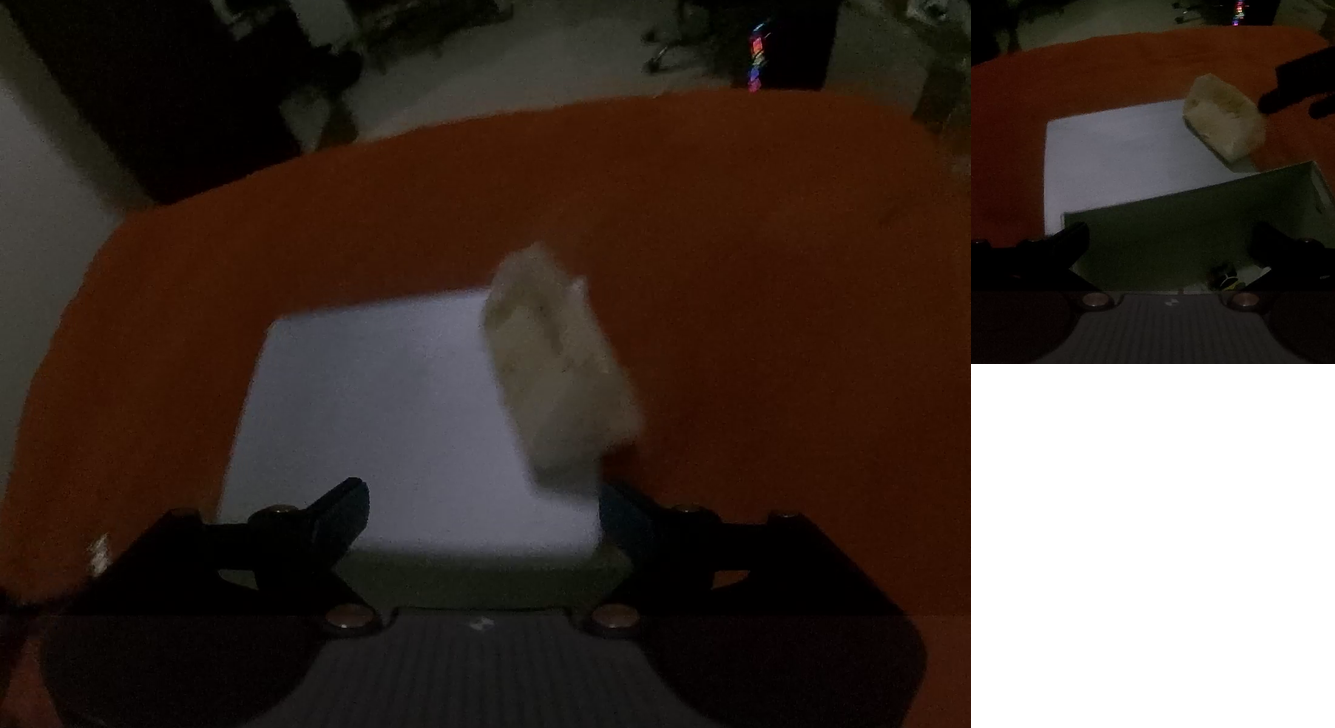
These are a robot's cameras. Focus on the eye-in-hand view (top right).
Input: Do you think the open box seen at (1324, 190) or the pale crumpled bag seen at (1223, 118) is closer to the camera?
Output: the open box
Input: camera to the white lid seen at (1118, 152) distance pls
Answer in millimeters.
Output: 440 mm
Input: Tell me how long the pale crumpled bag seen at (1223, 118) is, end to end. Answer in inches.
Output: 6.2 in
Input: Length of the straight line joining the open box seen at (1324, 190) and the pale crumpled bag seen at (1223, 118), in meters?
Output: 0.209 m
